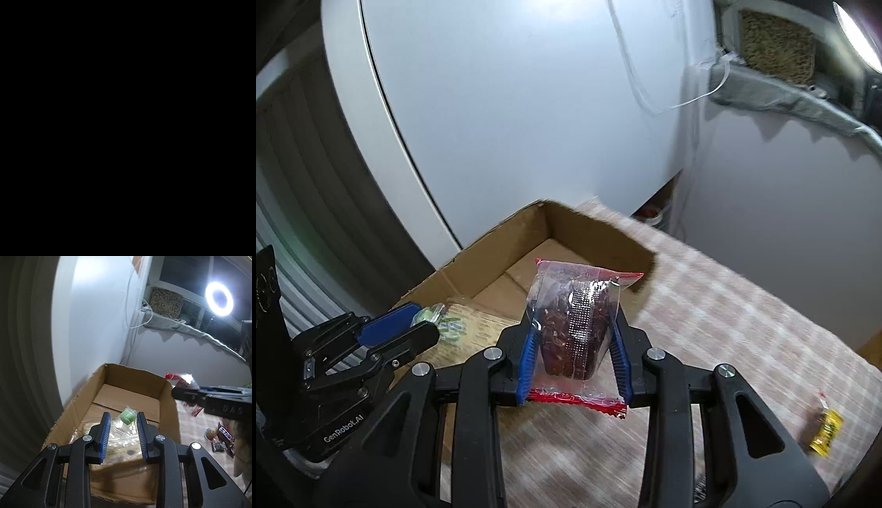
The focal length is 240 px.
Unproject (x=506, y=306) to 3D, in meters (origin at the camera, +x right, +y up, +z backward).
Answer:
(-0.070, -0.065, -0.252)

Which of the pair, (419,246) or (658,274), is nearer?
(419,246)

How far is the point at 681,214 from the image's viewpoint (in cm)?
74.5

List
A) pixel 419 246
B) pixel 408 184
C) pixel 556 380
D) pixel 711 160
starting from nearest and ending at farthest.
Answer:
pixel 556 380, pixel 408 184, pixel 419 246, pixel 711 160

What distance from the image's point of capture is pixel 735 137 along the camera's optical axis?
1.488 ft

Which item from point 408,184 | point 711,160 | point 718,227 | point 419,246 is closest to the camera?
point 408,184

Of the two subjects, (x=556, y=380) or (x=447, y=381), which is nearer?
(x=447, y=381)

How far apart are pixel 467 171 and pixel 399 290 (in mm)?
267

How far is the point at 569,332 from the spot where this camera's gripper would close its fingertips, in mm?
32

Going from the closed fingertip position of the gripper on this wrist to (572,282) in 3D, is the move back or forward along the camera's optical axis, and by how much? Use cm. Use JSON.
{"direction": "back", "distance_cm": 2.5}

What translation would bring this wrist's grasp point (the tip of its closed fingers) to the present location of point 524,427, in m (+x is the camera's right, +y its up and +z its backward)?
(-0.041, -0.119, -0.033)

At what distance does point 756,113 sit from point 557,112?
48.1 centimetres

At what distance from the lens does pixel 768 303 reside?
197 mm

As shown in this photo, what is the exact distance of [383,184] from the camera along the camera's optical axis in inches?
6.33

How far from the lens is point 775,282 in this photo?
0.550 metres

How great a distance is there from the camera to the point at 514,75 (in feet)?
0.679

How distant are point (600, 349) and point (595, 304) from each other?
2.1 cm

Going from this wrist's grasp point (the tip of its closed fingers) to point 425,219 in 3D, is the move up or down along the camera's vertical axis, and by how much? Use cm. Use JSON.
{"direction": "up", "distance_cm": 6.3}

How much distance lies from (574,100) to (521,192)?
143 mm

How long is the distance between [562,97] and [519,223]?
0.557 feet

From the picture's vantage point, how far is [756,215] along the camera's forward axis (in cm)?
51.8

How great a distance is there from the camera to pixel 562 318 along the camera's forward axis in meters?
0.098

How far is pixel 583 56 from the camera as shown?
0.810ft

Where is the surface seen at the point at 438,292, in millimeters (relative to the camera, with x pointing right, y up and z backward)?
(-144, -49, -231)

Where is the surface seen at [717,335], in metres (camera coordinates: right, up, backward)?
(0.143, -0.086, -0.192)

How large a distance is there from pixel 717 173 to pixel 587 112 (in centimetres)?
45.7

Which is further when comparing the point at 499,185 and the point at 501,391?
the point at 499,185
